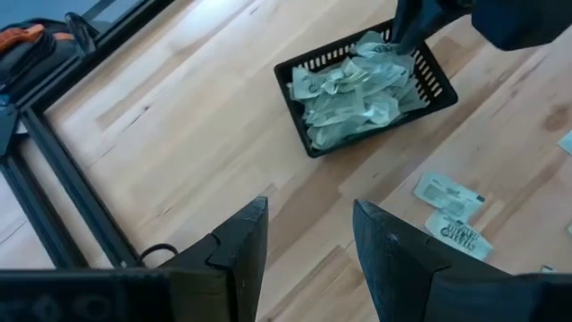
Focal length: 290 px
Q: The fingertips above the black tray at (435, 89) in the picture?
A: No.
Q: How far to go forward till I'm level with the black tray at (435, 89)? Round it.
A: 21 cm in the pointing direction.
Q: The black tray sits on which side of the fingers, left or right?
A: right
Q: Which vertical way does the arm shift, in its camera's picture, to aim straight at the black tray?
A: Up, in its own frame.
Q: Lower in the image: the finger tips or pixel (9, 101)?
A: In the image, the finger tips appear lower than pixel (9, 101).
